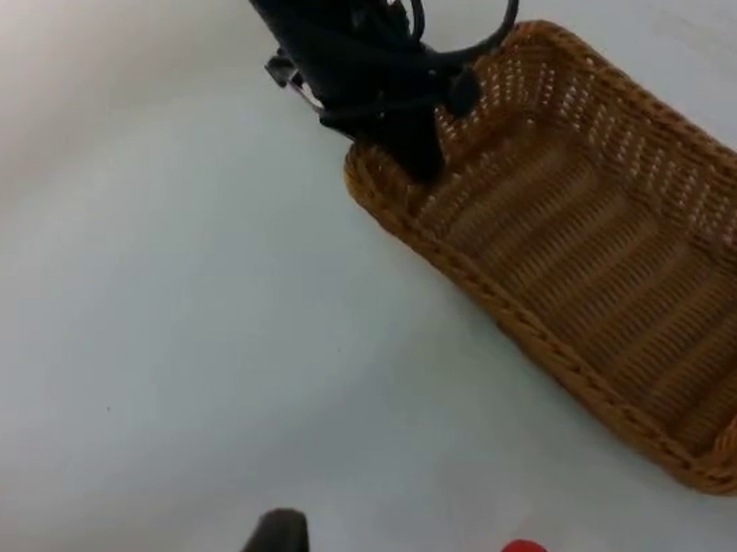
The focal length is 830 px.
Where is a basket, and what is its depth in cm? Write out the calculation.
Position in the image: (611, 234)
Opposite edges: (526, 352), (715, 141)
Span in pixels = sqrt((715 - 526)**2 + (352 - 141)**2) = 283 px
Real span ~ 17.8 cm
Depth = focal length * real span / span in pixels = 830 * 17.8 / 283 = 52.2 cm
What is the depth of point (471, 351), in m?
0.532
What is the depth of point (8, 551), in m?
0.486
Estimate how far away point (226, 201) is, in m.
0.597
